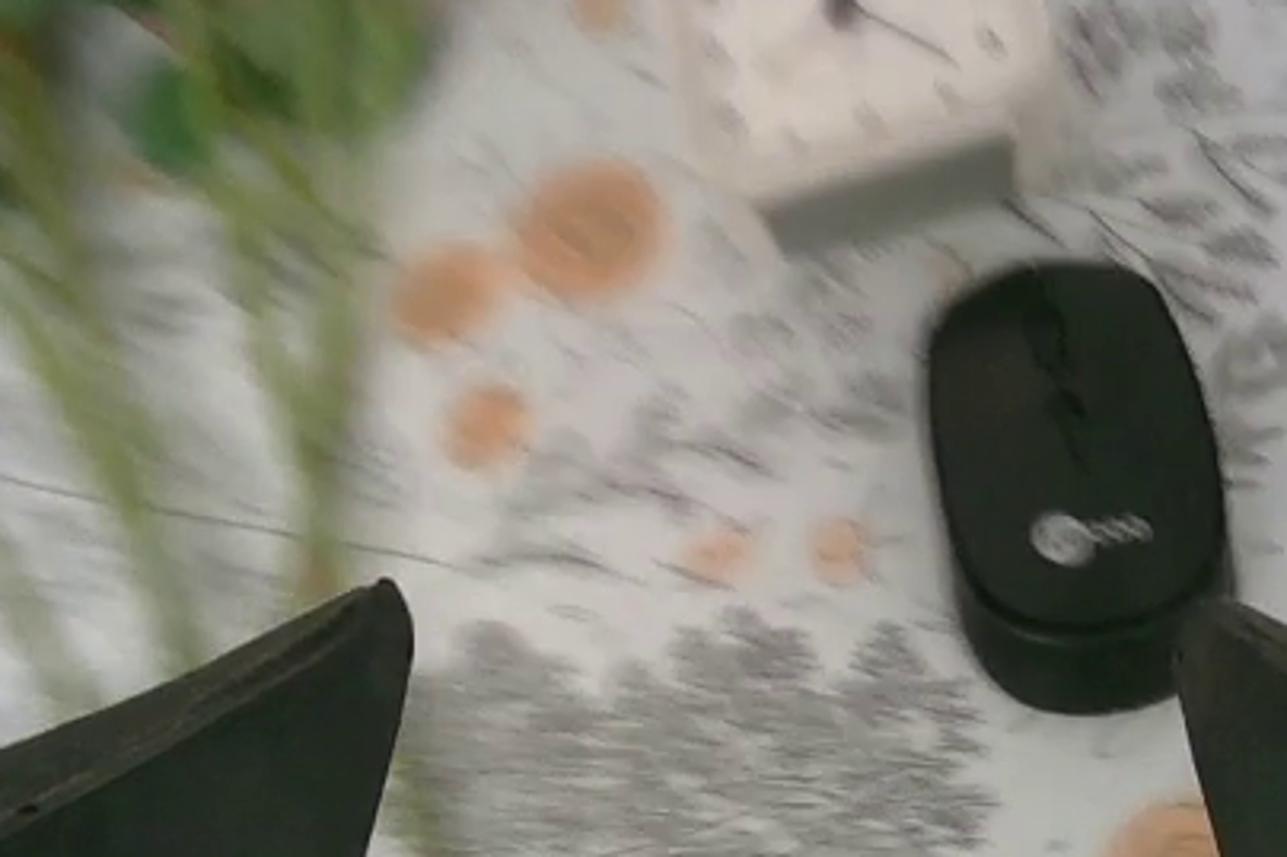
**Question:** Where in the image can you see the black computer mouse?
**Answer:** <1075, 482>

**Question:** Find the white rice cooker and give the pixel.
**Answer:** White rice cooker not visible.

